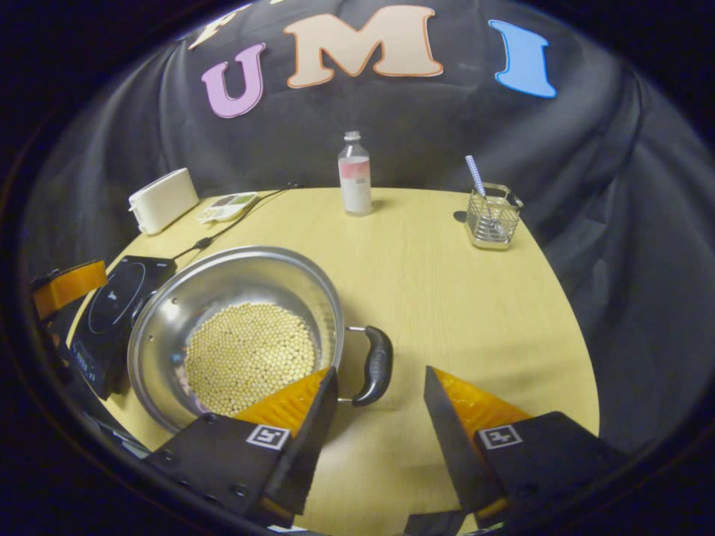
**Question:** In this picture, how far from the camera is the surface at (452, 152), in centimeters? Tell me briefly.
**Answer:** The depth of the surface at (452, 152) is 51.2 cm.

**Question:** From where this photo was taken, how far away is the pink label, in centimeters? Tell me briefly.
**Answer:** The pink label has a depth from the camera of 43.4 cm.

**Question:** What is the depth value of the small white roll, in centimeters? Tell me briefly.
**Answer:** I can't find the small white roll in this picture.

